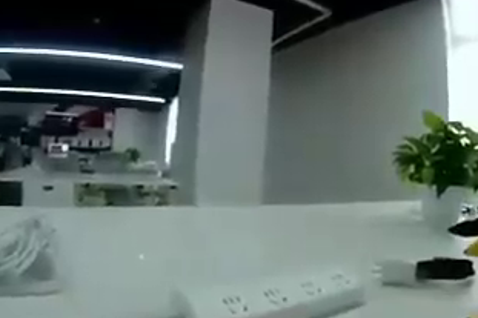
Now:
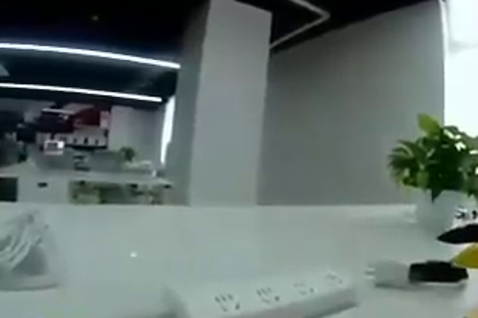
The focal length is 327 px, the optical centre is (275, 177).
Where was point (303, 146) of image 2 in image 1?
[308, 144]
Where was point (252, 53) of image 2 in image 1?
[255, 51]
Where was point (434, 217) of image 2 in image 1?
[440, 213]
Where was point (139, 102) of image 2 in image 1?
[142, 103]
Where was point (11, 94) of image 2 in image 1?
[14, 98]
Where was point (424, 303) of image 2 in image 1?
[431, 301]
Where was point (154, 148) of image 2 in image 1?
[159, 148]
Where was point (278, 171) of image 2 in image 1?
[283, 169]
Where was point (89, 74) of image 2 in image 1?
[92, 76]
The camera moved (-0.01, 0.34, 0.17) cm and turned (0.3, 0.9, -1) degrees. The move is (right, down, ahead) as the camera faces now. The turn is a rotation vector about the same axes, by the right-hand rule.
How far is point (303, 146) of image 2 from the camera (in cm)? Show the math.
Match in image 1: (308, 144)
Lens distortion: small
Without the rotation = (308, 144) rotated by (-0.3, -0.9, 1) degrees = (303, 146)
Parallax in x = 303 - 303 = 0 px, too small to triangulate
Estimated depth ≈ 358.8 cm
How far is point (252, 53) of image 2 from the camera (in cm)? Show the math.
Match in image 1: (255, 51)
Lens distortion: too large to triangulate
Estimated depth ≈ 308.9 cm
